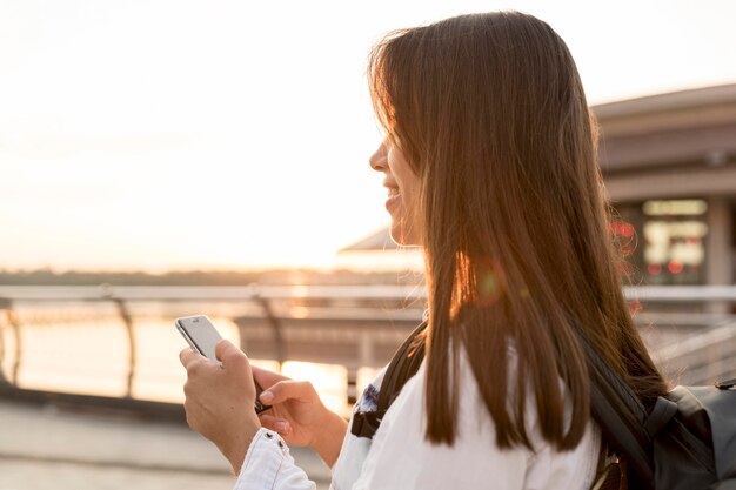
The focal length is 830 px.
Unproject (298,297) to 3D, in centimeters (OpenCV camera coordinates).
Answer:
(-61, 46, 723)

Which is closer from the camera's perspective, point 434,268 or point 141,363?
point 434,268

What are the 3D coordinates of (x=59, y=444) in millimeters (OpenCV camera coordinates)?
(-2513, 1627, 6723)

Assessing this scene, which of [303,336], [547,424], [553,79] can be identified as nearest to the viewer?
[547,424]

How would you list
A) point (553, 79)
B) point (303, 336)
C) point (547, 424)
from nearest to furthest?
point (547, 424), point (553, 79), point (303, 336)

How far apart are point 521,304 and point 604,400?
8.8 inches

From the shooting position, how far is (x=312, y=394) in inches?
79.3

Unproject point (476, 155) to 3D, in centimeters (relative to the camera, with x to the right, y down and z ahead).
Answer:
(18, -15, 136)

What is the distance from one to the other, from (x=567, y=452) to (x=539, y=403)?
120 millimetres

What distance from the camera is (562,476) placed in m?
1.29

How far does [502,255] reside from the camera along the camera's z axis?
1281mm

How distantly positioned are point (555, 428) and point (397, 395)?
0.28m

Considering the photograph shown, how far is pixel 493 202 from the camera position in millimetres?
1322

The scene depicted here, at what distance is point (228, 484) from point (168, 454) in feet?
3.68

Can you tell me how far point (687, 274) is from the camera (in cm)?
2145

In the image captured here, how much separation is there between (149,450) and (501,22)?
229 inches

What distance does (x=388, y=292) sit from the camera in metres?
6.97

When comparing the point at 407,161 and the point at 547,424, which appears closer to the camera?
the point at 547,424

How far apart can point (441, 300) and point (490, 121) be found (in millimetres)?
319

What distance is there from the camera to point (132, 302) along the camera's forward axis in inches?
301

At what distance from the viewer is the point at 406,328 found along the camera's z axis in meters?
7.75

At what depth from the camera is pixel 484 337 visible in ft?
3.98

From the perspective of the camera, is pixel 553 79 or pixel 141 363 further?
pixel 141 363
